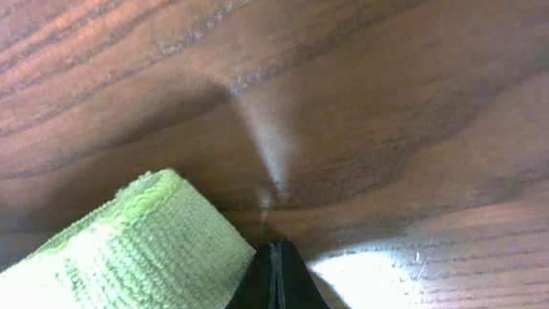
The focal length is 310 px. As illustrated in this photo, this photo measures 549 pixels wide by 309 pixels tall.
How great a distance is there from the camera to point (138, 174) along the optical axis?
100 millimetres

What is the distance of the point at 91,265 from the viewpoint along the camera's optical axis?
0.08 meters

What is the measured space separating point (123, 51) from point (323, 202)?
0.230ft

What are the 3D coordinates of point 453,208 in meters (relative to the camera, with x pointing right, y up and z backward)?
(0.045, -0.014, -0.078)

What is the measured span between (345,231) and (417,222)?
0.063 feet

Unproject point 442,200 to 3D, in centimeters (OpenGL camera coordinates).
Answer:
(4.2, -1.1, -7.8)

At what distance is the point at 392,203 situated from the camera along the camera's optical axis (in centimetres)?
8.1

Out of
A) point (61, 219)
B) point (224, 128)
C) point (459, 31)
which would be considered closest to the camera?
point (459, 31)

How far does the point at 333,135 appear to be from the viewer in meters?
0.08

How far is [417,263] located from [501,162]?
0.04 m

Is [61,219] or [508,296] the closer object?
[508,296]

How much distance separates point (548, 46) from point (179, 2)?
8.2cm

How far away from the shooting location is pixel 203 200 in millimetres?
92

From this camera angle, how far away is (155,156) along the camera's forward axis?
0.10 metres

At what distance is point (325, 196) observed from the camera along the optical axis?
8.6 cm

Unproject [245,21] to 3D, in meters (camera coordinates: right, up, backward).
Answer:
(-0.007, 0.032, -0.074)

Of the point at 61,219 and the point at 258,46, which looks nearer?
the point at 258,46

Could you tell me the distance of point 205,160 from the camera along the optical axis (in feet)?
0.30

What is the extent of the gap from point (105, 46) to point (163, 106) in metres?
0.02

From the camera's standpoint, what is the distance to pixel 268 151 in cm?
8.5

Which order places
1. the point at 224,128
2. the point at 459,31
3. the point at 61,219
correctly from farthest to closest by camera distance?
the point at 61,219 → the point at 224,128 → the point at 459,31
